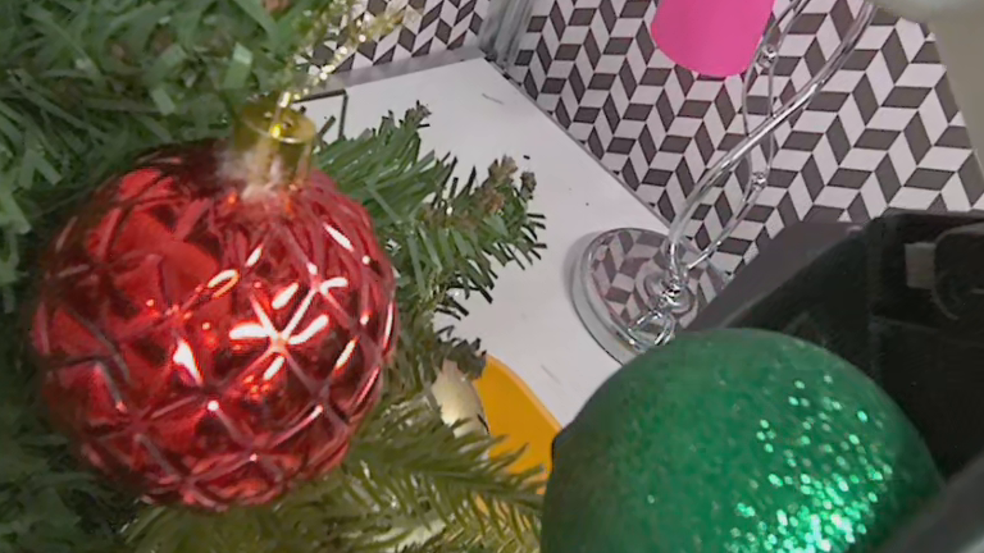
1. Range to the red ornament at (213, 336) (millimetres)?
113 millimetres.
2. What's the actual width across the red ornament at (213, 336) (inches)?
1.9 inches.
